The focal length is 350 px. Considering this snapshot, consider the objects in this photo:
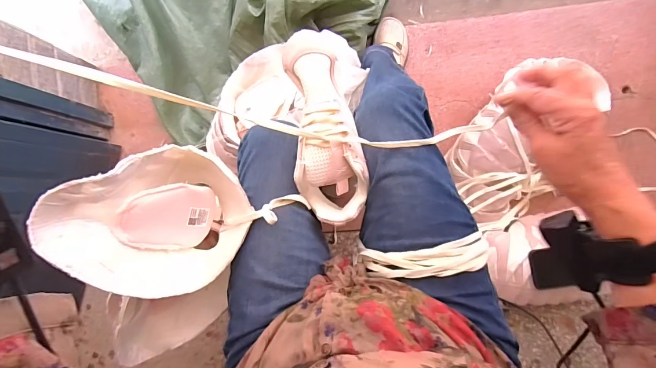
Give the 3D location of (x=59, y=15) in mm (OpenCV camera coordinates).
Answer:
(-810, -510, 1061)

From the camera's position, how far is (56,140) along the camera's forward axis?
717mm

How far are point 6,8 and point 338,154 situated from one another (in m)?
1.186

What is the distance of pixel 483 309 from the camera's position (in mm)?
408

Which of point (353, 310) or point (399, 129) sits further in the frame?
point (399, 129)

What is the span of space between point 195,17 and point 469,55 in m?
0.678

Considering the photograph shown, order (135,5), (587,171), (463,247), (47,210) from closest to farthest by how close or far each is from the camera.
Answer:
1. (587,171)
2. (47,210)
3. (463,247)
4. (135,5)

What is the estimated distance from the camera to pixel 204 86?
0.888 m

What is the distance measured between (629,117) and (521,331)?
22.57 inches

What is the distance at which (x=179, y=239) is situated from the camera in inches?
17.31

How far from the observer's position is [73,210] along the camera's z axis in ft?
1.112

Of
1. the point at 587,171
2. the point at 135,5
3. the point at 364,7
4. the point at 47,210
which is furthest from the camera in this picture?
the point at 135,5

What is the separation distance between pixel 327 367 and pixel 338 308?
7.8 centimetres

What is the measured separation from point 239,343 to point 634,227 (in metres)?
0.415

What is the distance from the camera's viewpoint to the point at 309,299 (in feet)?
1.301

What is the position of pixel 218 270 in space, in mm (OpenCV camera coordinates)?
(-132, 104, 423)

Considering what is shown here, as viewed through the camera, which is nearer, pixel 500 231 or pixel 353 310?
pixel 353 310

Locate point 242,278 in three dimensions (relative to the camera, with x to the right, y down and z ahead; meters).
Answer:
(-0.108, 0.119, 0.443)

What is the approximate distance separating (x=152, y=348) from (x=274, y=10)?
0.629 m

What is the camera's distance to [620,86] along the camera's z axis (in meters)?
0.842

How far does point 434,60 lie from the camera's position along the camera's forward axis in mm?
879

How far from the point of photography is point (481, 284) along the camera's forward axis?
1.391ft
